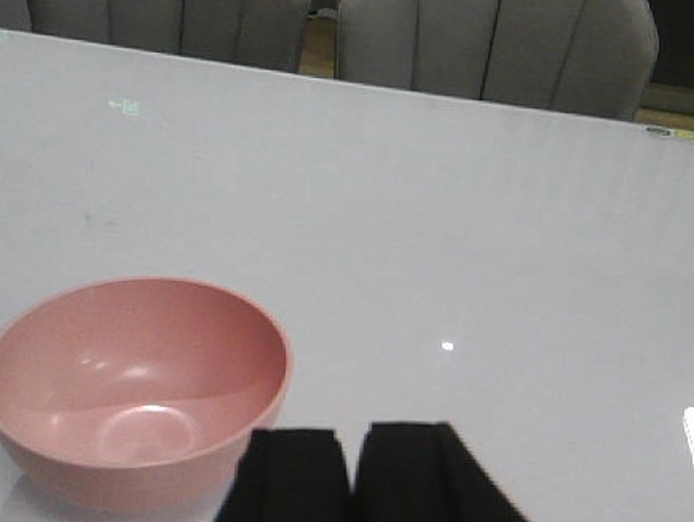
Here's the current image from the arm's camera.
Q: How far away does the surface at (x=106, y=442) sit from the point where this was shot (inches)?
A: 14.7 inches
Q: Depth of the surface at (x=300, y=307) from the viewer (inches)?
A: 19.7 inches
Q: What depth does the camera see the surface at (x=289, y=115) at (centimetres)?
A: 78.7 centimetres
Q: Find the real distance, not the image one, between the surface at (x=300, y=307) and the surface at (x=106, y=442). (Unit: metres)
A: 0.163 metres
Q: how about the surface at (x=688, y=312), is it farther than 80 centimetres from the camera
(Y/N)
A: N
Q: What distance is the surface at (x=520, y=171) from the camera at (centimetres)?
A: 71.8 centimetres
